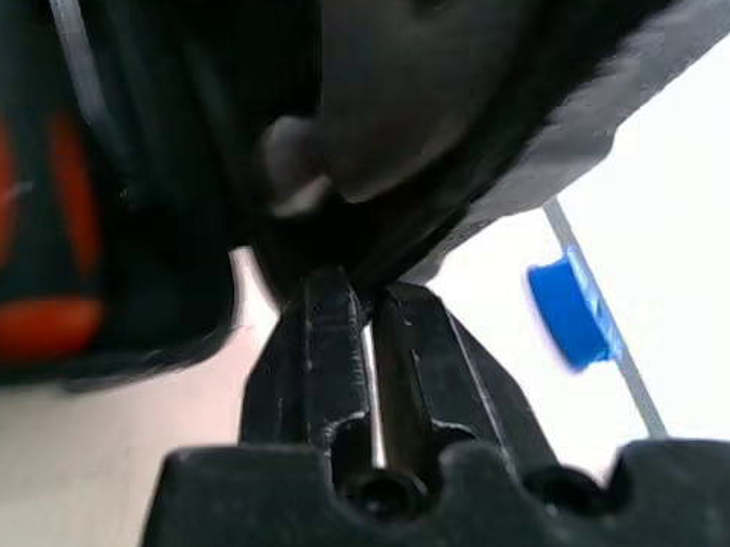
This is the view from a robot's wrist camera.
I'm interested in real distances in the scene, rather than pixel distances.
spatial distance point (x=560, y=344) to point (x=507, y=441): 46.4 centimeters
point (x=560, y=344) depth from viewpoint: 50.6 centimeters
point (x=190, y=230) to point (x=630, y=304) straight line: 72.9 centimeters
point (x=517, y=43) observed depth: 8.9 centimeters
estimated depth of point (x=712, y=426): 73.1 centimeters
